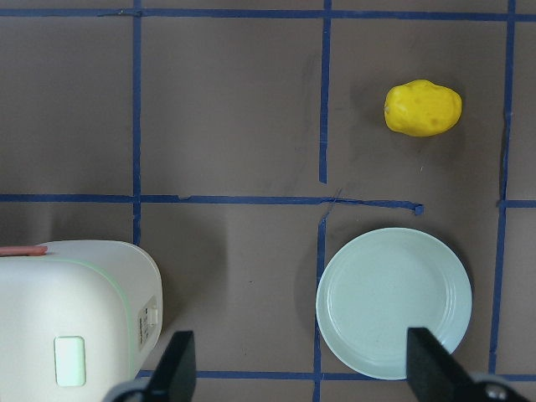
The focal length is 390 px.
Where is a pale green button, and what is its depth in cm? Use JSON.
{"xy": [69, 351], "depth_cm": 33.4}
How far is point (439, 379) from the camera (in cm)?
12.0
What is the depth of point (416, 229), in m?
0.514
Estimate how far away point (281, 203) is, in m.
0.512
